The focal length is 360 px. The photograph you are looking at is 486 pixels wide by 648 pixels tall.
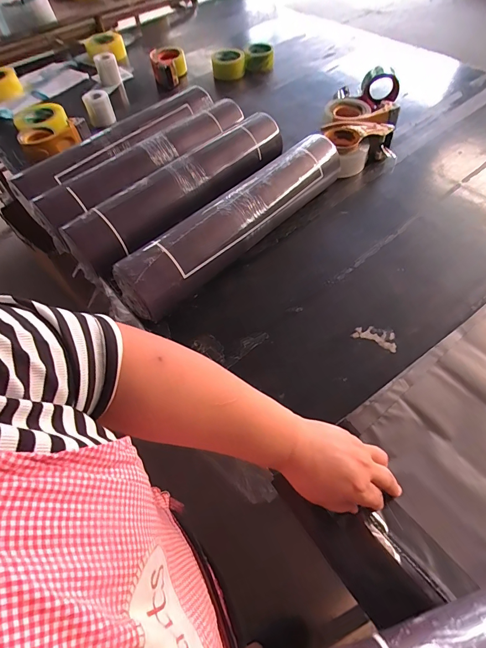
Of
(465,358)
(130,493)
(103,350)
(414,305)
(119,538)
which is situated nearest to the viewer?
(119,538)

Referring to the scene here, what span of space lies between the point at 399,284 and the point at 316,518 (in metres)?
0.401

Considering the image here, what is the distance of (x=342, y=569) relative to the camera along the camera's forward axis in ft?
1.288

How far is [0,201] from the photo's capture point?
178.2cm

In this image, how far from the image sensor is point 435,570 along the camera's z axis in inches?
14.91

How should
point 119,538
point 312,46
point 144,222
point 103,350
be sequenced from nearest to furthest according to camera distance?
point 119,538 → point 103,350 → point 144,222 → point 312,46

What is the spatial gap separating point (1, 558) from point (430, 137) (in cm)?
104.5

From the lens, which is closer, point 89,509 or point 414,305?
point 89,509

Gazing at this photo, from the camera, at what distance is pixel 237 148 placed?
74.0cm

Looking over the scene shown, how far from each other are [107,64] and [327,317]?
40.66 inches

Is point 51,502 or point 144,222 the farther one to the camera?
point 144,222

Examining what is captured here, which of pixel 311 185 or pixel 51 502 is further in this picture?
pixel 311 185

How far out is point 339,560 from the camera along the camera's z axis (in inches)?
15.61

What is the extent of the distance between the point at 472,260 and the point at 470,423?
316 mm

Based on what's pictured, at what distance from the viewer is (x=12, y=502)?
179 millimetres

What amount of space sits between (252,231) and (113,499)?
497 millimetres

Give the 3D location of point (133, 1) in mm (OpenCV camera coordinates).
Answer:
(-434, -1280, 1426)

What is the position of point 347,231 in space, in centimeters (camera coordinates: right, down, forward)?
(19.9, -17.6, 68.6)

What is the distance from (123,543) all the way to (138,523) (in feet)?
0.064

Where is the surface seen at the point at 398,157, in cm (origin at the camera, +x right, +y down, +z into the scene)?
(35.2, -37.7, 81.1)

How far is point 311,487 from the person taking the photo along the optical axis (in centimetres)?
36.8

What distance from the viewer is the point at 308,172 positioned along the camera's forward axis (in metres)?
0.681

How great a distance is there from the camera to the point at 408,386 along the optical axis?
19.20 inches
